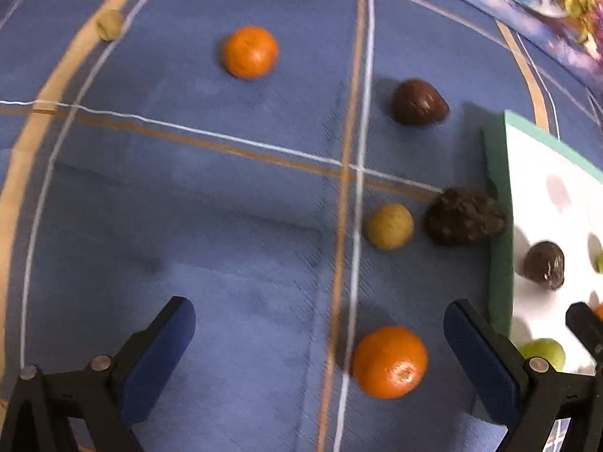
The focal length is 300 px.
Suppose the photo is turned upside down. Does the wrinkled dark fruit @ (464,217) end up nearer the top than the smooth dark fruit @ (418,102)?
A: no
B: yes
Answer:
B: yes
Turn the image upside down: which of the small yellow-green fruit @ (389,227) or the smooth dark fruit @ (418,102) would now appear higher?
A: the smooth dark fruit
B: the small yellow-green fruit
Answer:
B: the small yellow-green fruit
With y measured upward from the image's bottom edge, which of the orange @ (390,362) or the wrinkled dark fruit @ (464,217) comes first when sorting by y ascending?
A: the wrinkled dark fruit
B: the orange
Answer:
B: the orange
